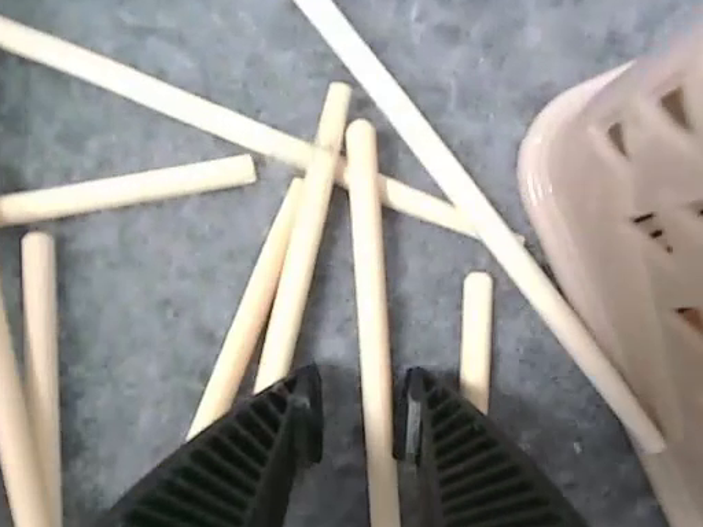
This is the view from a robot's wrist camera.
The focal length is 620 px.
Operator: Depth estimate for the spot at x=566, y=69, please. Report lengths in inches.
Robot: Approximately 5.5in.
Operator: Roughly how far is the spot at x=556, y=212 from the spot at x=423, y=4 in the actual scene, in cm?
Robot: About 5.4cm.
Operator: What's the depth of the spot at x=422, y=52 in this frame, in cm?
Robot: I'd say 13.8cm.
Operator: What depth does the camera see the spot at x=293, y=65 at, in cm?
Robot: 13.4cm, roughly.
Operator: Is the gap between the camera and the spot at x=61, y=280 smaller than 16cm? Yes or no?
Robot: yes
